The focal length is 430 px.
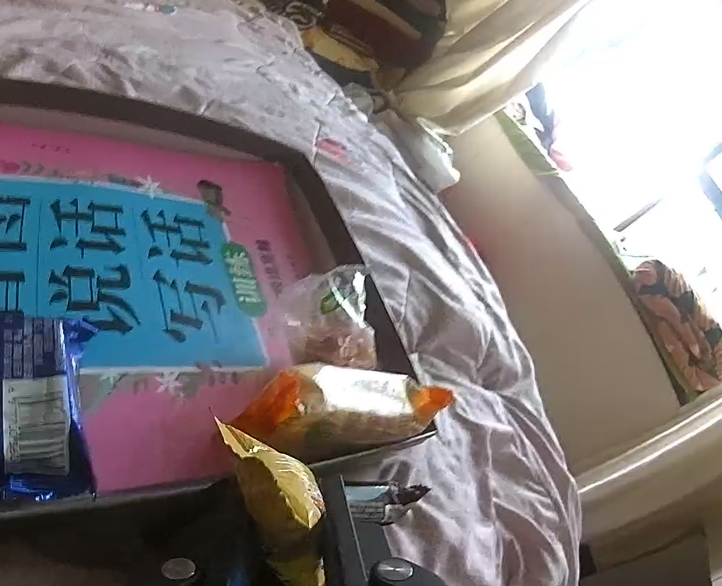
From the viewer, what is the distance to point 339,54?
1.532m

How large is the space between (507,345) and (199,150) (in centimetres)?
35.0

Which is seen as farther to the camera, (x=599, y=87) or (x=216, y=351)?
(x=599, y=87)

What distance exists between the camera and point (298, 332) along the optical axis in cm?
19.2

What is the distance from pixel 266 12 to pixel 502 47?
108.6cm

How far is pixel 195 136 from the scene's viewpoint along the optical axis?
26.2 centimetres

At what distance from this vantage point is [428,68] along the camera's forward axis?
162.9 centimetres

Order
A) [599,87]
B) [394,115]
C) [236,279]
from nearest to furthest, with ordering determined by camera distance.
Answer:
[236,279] < [394,115] < [599,87]

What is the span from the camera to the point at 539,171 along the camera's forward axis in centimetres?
163.7

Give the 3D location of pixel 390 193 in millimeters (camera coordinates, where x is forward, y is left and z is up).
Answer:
(494, -36, 116)

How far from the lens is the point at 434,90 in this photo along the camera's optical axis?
5.252 feet

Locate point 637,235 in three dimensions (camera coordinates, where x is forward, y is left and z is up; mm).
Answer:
(1874, -1411, 357)

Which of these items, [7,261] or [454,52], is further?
[454,52]

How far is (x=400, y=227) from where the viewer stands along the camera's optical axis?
429 millimetres

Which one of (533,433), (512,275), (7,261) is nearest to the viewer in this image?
(7,261)

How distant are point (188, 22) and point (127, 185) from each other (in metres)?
0.476

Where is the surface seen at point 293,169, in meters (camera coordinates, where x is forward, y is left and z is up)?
(0.313, 0.047, 0.094)

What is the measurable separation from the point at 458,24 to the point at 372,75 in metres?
0.467

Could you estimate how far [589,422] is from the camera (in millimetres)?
1433

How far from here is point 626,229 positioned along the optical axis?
1914 mm

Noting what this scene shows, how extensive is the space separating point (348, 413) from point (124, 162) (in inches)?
7.59

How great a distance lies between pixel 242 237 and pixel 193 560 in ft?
0.665

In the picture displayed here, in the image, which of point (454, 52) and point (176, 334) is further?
point (454, 52)
